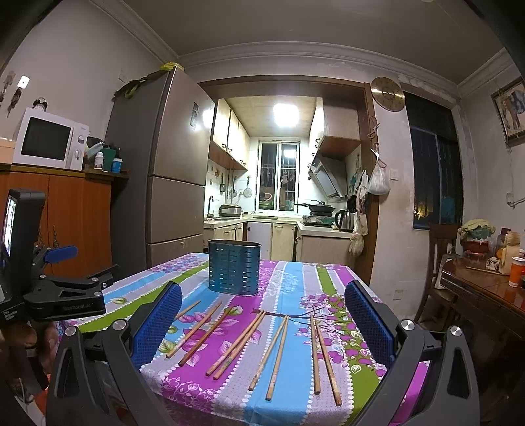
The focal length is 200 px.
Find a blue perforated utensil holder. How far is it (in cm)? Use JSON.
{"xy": [234, 261], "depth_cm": 52.7}
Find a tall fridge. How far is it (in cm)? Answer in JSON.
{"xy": [161, 133], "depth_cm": 90.1}
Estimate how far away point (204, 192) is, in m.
1.436
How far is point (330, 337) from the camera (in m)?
0.326
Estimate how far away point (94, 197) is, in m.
0.759
